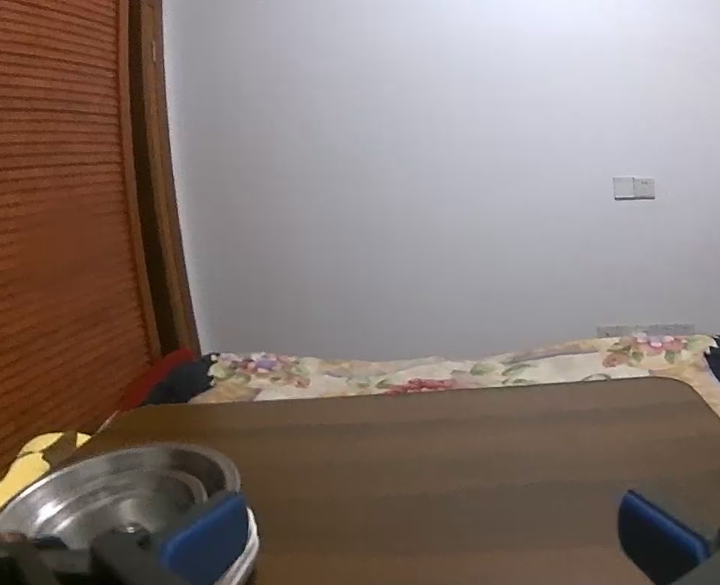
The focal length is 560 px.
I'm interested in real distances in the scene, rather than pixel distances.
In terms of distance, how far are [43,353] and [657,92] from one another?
2245mm

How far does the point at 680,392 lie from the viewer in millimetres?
504

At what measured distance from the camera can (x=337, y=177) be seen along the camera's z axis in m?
2.332

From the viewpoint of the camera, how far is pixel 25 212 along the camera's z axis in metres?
1.039

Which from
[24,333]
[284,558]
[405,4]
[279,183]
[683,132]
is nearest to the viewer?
[284,558]

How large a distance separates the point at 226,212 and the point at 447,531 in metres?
2.306

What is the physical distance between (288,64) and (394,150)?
0.616 meters

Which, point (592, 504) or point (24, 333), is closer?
point (592, 504)

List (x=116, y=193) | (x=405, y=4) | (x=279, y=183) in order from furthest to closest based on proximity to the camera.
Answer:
(x=279, y=183) → (x=405, y=4) → (x=116, y=193)

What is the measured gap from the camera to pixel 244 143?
94.88 inches

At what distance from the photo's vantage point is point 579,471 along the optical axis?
39.9 cm

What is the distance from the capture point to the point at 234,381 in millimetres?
1525

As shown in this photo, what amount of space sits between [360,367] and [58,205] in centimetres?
95.3

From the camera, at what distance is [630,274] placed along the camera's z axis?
6.884 ft

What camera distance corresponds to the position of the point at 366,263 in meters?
2.371

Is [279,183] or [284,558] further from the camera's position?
[279,183]

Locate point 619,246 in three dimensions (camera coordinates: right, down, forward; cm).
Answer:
(103.3, -20.4, 209.2)

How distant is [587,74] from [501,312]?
1.054 metres

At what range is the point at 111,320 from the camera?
131.8cm

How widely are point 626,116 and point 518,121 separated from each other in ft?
1.439

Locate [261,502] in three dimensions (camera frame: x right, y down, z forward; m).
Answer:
(-0.083, 0.167, 0.428)

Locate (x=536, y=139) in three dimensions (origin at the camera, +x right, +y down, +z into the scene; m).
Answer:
(0.682, -0.620, 2.103)
